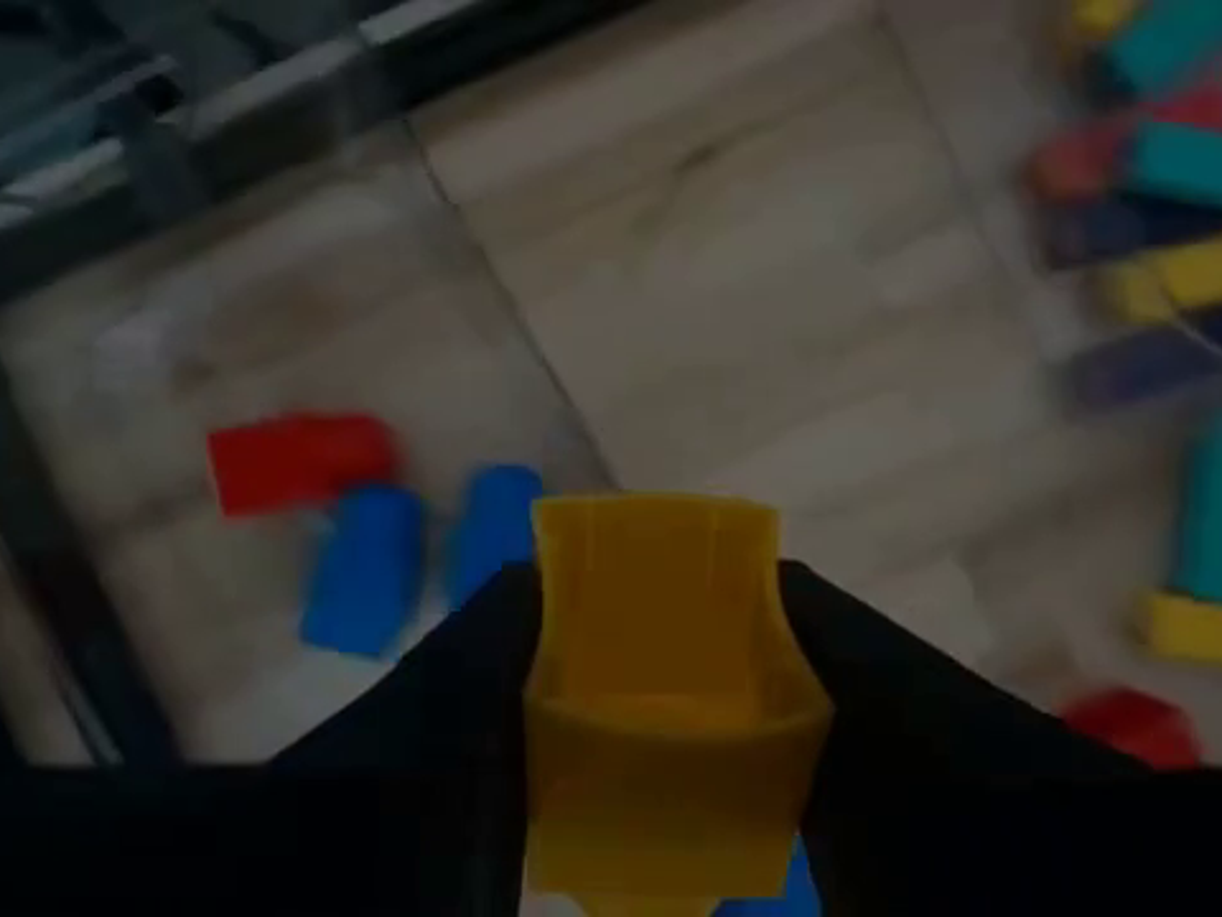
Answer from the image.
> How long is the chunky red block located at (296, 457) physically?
Around 2.5 in.
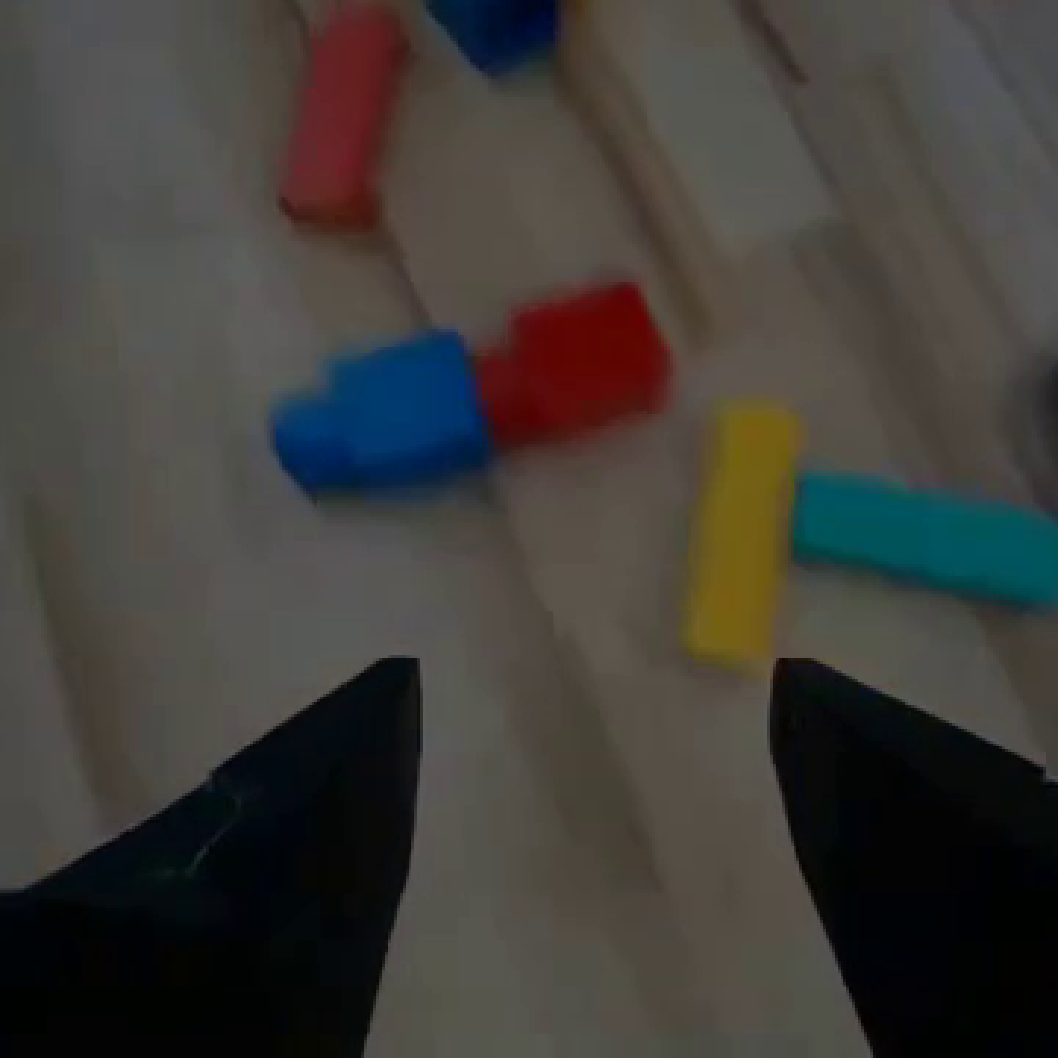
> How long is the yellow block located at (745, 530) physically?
Around 2.9 in.
